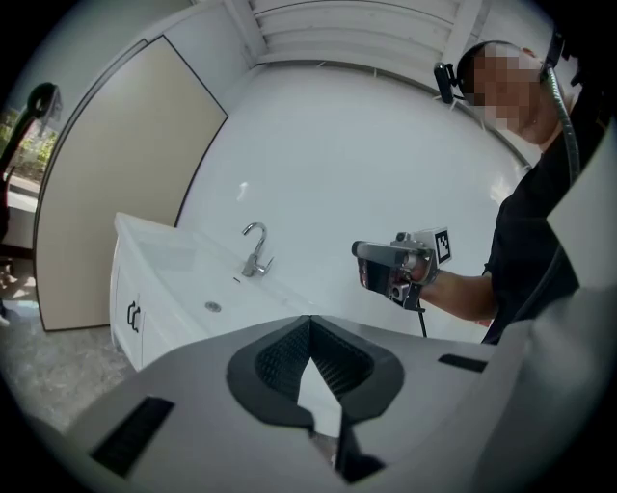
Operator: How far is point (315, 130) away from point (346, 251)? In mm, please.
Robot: 779 mm
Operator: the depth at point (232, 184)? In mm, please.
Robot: 813 mm
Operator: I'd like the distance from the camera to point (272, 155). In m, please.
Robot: 0.792 m
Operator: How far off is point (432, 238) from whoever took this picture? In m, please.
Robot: 0.197 m
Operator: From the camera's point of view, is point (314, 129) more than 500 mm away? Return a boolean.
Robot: true
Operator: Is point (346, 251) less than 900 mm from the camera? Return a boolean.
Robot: true
